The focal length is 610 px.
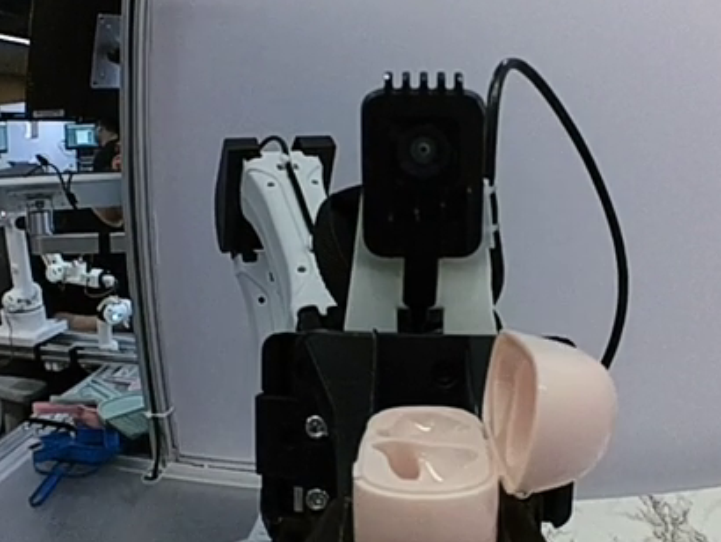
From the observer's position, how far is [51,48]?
0.78m

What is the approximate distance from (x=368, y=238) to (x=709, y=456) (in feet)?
2.55

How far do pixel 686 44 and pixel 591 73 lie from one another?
131 millimetres

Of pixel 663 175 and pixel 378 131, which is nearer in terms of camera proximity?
pixel 378 131

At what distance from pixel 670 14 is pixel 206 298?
67.8 cm

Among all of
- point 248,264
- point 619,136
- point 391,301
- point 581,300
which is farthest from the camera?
point 581,300

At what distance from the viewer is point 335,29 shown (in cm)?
67.0

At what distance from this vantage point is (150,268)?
2.498 feet

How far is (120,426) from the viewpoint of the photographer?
811 millimetres

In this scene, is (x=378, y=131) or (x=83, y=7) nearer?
(x=378, y=131)

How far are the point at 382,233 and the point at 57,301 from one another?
4.240 feet

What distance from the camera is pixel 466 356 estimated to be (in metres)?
0.17

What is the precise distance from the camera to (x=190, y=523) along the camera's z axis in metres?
0.67

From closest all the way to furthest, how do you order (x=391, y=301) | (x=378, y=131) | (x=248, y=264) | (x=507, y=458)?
(x=507, y=458), (x=378, y=131), (x=391, y=301), (x=248, y=264)

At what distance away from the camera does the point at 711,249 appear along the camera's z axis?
66.9cm

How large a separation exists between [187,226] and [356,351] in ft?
2.04

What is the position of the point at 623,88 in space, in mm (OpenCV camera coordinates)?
(307, -211, 642)

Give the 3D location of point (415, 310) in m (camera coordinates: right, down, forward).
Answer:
(0.018, 0.013, 0.196)

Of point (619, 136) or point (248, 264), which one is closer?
point (248, 264)

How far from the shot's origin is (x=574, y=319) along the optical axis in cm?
70.9

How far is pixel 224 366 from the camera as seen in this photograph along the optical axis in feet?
2.57

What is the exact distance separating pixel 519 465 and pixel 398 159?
0.11 m

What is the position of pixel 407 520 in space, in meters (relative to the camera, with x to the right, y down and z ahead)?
(0.006, 0.033, 0.077)
